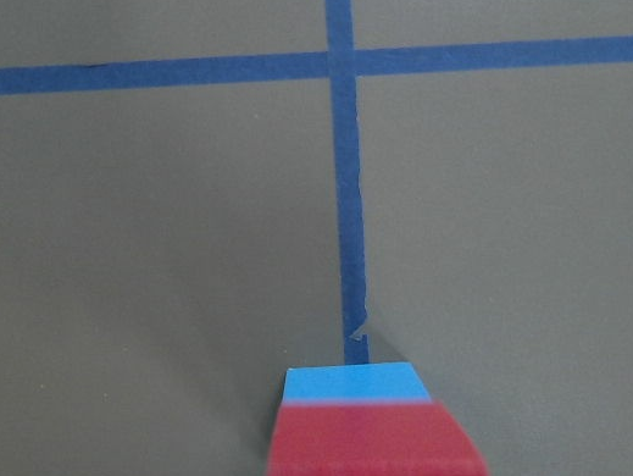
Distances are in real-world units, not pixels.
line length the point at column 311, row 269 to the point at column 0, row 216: 11.9 cm
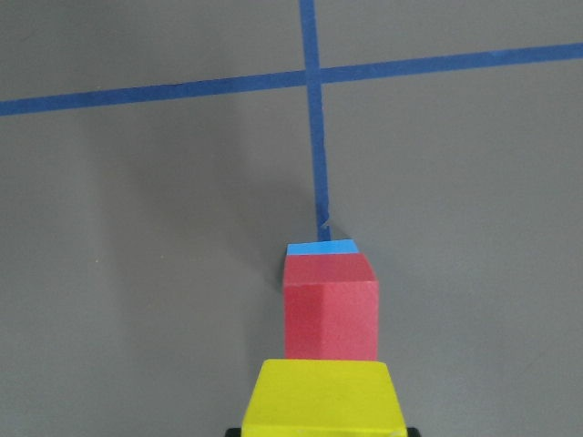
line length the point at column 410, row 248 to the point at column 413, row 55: 13.1 cm
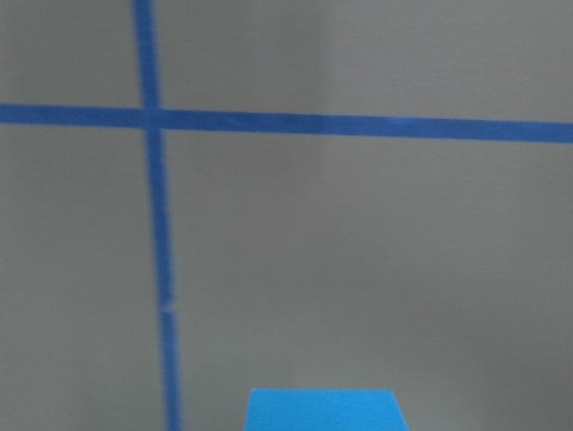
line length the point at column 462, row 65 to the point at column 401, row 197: 7.1 cm
